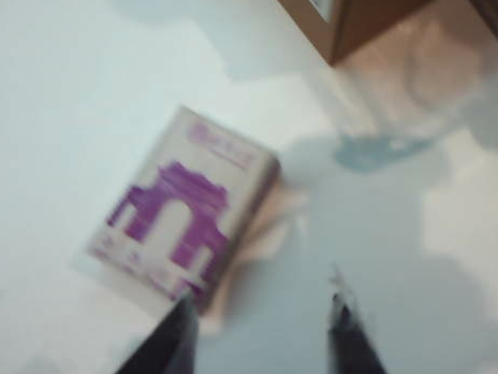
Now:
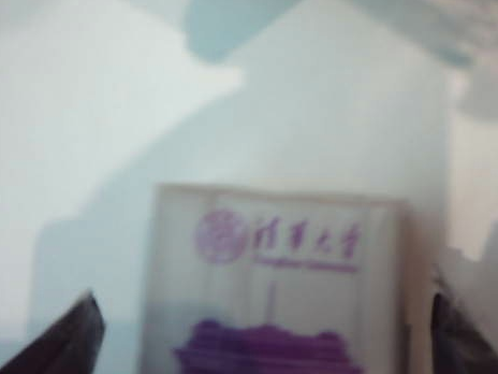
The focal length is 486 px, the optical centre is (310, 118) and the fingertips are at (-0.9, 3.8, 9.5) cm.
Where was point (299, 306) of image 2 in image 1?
[216, 172]
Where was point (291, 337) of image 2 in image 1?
[208, 182]
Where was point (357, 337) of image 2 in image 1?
[234, 194]
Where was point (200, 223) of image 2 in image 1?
[191, 125]
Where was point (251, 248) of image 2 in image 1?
[207, 143]
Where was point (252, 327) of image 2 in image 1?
[194, 171]
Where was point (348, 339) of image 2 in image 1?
[229, 193]
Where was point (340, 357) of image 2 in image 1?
[223, 198]
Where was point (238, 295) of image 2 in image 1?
[194, 157]
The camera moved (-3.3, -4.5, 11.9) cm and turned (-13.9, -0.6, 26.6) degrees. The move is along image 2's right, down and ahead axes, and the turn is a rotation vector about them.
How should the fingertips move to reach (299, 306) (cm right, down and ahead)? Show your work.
Match in image 1: (216, 172)
Lens distortion: small
Corrected for the turn = (216, 172) rotated by (13.9, 0.6, -26.6) degrees = (229, 93)
Parallax in y = 93 - 306 = -213 px
Pixels from centre = 93 - 118 = -25 px
Depth = (focal length × move down - pixels from centre × move ahead) / parallax = (486 × (-4.5) - (-25) × 11.9) / (-213) = (-2187 - (-297.5)) / (-213) = -1889.5 / (-213) = 8.9 cm
Right of the camera = (x - centre x) × depth / focal length = (299 - 310) × 8.9 / 486 = -0.2 cm
Down from the camera = (y - centre y) × depth / focal length = (306 - 118) × 8.9 / 486 = 3.4 cm
Offset = (right, down, depth) - fingertips = (-0.2, 3.4, 8.9) - (-0.9, 3.8, 9.5) = (0.7, -0.4, -0.6) cm
Between the fingers? yes
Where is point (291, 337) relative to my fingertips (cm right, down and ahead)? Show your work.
Match in image 1: (208, 182)
Lens distortion: small
Corrected for the turn = (208, 182) rotated by (13.9, 0.6, -26.6) degrees = (227, 105)
Parallax in y = 105 - 337 = -232 px
Pixels from centre = 105 - 118 = -13 px
Depth = (focal length × move down - pixels from centre × move ahead) / parallax = (486 × (-4.5) - (-13) × 11.9) / (-232) = (-2187 - (-154.7)) / (-232) = -2032.3 / (-232) = 8.8 cm
Right of the camera = (x - centre x) × depth / focal length = (291 - 310) × 8.8 / 486 = -0.3 cm
Down from the camera = (y - centre y) × depth / focal length = (337 - 118) × 8.8 / 486 = 4.0 cm
Offset = (right, down, depth) - fingertips = (-0.3, 4.0, 8.8) - (-0.9, 3.8, 9.5) = (0.6, 0.2, -0.7) cm
Between the fingers? yes
